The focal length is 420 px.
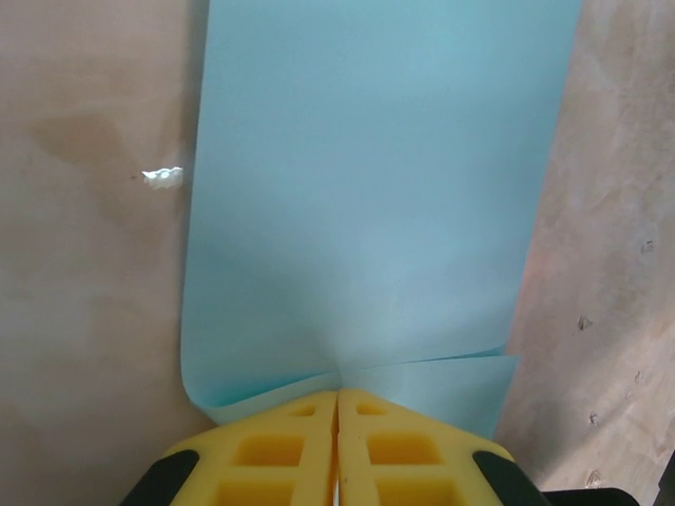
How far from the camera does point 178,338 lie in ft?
0.232

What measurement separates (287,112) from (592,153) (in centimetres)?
11.5

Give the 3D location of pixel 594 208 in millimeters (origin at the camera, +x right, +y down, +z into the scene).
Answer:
(93, -17, 145)

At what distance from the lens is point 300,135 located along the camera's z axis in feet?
0.243

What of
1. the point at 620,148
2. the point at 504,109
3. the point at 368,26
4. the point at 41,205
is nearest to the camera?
the point at 41,205

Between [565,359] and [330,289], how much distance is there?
118mm

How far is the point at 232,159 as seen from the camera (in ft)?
0.225

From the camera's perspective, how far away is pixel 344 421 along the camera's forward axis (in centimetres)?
7.3

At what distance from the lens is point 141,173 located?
0.062m

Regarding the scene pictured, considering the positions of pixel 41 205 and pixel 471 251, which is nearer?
pixel 41 205

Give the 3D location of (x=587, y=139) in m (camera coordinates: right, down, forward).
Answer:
(0.084, -0.038, 0.133)

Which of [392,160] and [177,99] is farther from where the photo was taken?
[392,160]

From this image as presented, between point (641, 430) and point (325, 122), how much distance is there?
258mm

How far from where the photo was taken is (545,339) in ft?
0.472

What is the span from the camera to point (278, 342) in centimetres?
8.1

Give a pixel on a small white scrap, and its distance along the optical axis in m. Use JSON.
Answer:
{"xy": [161, 177], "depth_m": 0.064}

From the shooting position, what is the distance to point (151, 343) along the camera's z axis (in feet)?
0.224

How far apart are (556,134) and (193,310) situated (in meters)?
0.114
